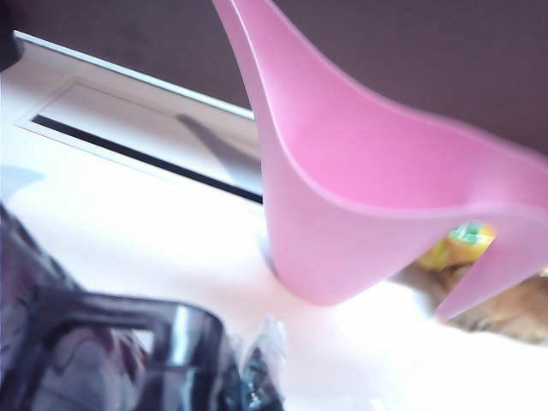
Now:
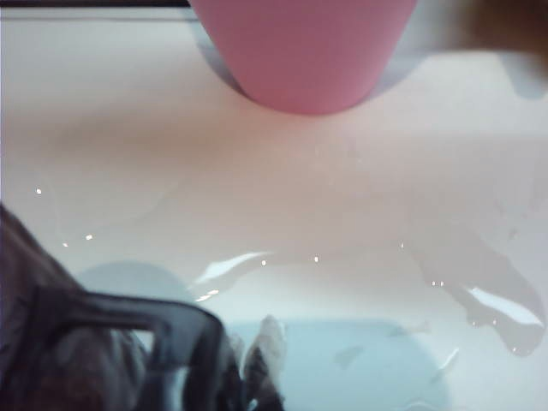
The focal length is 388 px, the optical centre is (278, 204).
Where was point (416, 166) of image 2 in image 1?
[360, 354]
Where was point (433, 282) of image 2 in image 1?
out of view
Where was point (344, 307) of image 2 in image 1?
out of view
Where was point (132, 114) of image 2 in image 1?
[214, 275]
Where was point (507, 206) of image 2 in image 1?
[395, 388]
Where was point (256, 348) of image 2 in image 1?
moved
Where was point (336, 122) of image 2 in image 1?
[326, 313]
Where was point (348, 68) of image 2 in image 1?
[339, 299]
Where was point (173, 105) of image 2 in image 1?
[238, 275]
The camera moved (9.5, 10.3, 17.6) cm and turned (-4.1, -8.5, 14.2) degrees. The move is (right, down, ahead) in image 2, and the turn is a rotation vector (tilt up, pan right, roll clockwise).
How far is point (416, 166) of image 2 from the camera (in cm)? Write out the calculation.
In image 1: (360, 354)
Lens distortion: small
Corrected for the turn = (360, 354) rotated by (4.1, 8.5, -14.2) degrees = (452, 297)
Disparity in y = 297 - 166 = 131 px
Pixels from centre = 297 - 204 = 93 px
Depth = (focal length * move down - pixels from centre * move ahead) / disparity = (388 * 10.3 - 93 * 17.6) / 131 = (3996.4 - 1636.8) / 131 = 2359.6 / 131 = 18.0 cm
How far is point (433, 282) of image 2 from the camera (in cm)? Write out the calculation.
In image 1: out of view, so can't triangulate
Depth by eye ≈ 14.8 cm
